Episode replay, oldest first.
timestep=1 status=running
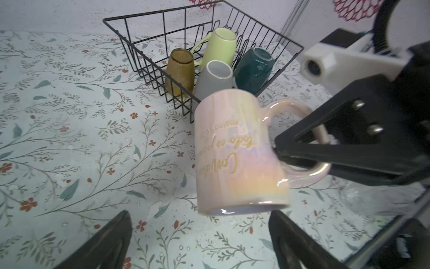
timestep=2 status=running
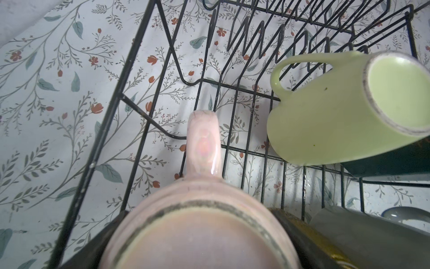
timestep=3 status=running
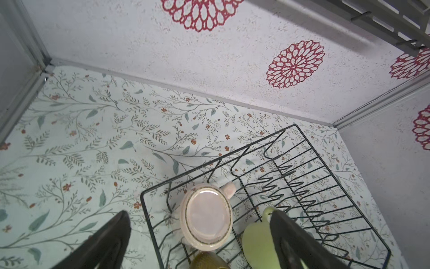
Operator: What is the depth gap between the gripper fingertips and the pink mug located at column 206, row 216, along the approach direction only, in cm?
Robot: I'd say 8.3 cm.
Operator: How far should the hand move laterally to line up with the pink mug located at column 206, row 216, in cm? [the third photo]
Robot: 0.8 cm right, roughly.
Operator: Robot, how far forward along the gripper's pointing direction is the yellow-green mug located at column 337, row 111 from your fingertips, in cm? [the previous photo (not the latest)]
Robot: I'd say 4.3 cm.
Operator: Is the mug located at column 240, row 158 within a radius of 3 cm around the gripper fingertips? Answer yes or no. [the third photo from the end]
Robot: no
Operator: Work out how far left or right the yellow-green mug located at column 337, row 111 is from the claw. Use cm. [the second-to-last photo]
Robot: 10.1 cm right to line up with the yellow-green mug located at column 337, row 111.
